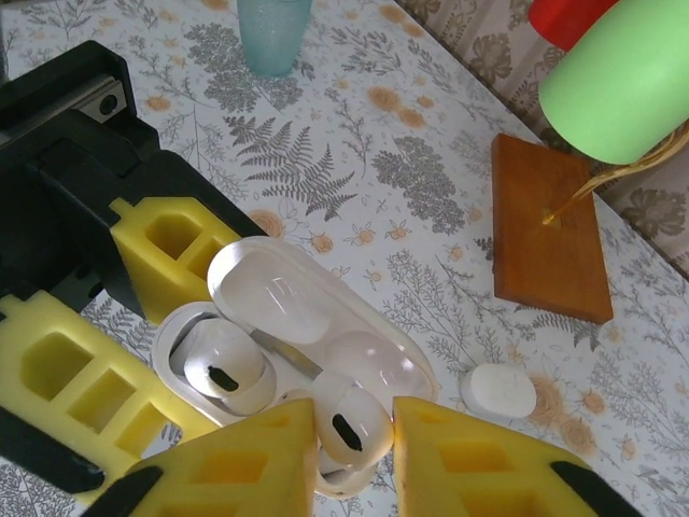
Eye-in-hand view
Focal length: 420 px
Along the viewing direction, how far away is the open charging case at (282,294)?
A. 7.5 in
B. 5.3 in
C. 3.7 in
C.
quick check: the shut white case at (497,390) or the spot at (152,200) closer to cam?
A. the shut white case at (497,390)
B. the spot at (152,200)
B.
Say the depth of the spot at (202,418).
A. 16.6 in
B. 3.6 in
C. 1.7 in
D. 7.7 in
B.
does the spot at (379,354) sit further than 2 in away from the lens
A. Yes
B. No
A.
What is the distance between the camera and the spot at (380,71)?
A. 9.0 in
B. 13.7 in
C. 20.9 in
D. 5.9 in
C.
